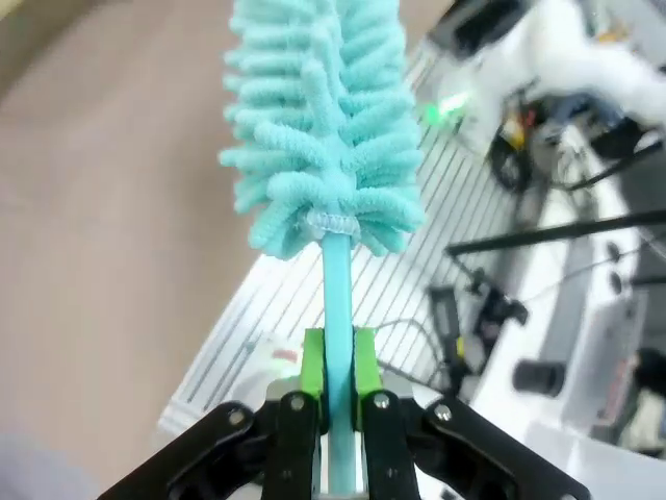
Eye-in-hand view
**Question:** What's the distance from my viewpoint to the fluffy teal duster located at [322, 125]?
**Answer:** The range from the camera to the fluffy teal duster located at [322, 125] is 5.0 in.

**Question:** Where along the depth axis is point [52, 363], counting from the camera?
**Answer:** The distance between the lens and point [52, 363] is 14.4 in.

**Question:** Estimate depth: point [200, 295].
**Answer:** The camera sees point [200, 295] at a depth of 18.0 in.

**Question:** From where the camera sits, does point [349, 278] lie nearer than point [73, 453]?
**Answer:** yep

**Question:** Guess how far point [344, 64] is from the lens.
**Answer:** The range from the camera to point [344, 64] is 5.3 in.

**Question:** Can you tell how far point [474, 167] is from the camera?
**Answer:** From the viewpoint of this photo, point [474, 167] is 34.5 in away.

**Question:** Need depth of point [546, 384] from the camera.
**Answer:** Point [546, 384] is at a depth of 26.2 in.

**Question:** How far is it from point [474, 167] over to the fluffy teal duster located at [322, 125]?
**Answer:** The segment joining point [474, 167] and the fluffy teal duster located at [322, 125] has a length of 33.3 in.

